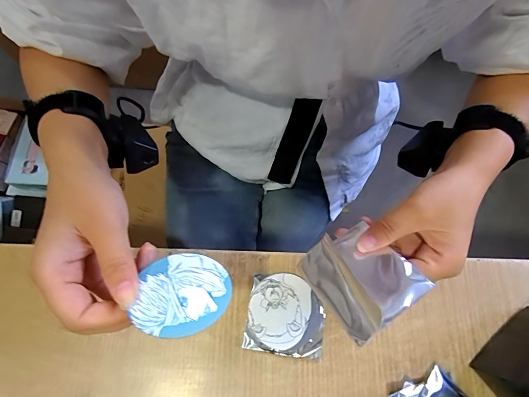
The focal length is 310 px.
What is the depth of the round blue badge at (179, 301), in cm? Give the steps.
Edge pixels: (137, 295), (232, 295)
Real span ≈ 6.0 cm
Span in the image = 232 - 137 = 95 px
Depth = focal length · real span / span in the image = 310 · 6.0 / 95 = 19.6 cm
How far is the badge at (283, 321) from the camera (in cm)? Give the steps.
Edge pixels: (283, 272), (283, 356)
Real span ≈ 7.5 cm
Span in the image = 356 - 272 = 84 px
Depth = focal length · real span / span in the image = 310 · 7.5 / 84 = 27.7 cm
